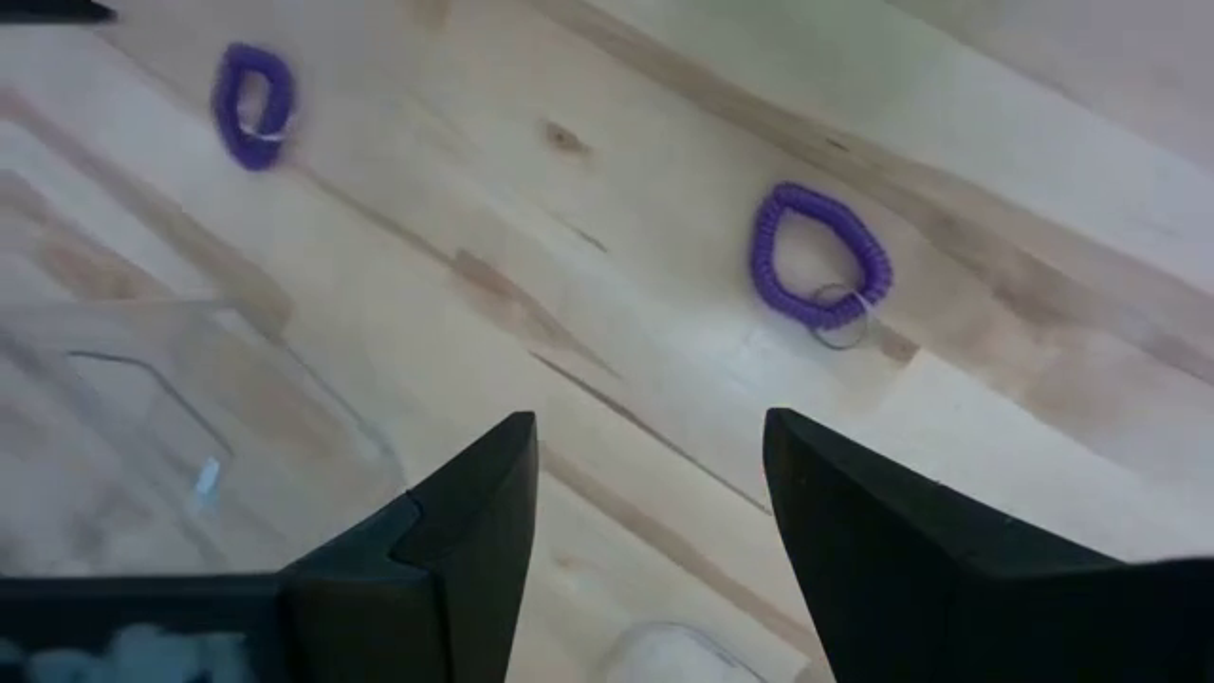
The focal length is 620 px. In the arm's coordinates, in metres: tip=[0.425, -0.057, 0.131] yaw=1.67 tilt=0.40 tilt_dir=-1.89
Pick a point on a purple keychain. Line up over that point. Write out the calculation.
Purple keychain: pixel (255, 143)
Where the gripper would land: (761, 320)
Offset right in the picture ≈ -0.232 m
Offset up in the picture ≈ 0.071 m
Picture right, in the arm's axes = (cos(yaw), sin(yaw)) = (cos(1.67), sin(1.67)) = (-0.099, 0.995)
Picture up, in the arm's axes = (-sin(yaw), cos(yaw)) = (-0.995, -0.099)
Move = offset right × picture right + offset up × picture up = -0.232 × (-0.099, 0.995) + 0.071 × (-0.995, -0.099) = (-0.048, -0.238) m
Goal = tip + move = (0.425, -0.057) + (-0.048, -0.238) = (0.377, -0.295) m
Distance to move = √((-0.048)² + (-0.238)²) = 0.243 m
Lined up before the move (within 0.02 m)? 0.243 ≥ 0.02, so no
